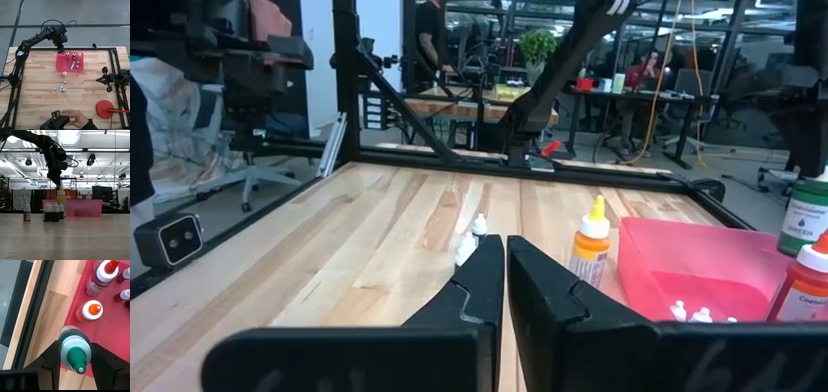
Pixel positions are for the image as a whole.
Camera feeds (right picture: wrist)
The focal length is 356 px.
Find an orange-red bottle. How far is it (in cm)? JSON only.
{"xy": [810, 285], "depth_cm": 31.4}
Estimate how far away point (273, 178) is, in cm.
273.4
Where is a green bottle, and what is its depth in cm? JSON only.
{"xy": [810, 222], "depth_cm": 34.3}
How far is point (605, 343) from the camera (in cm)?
4.8
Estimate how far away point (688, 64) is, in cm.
392.7
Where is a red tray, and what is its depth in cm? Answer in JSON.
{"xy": [697, 261], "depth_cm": 44.1}
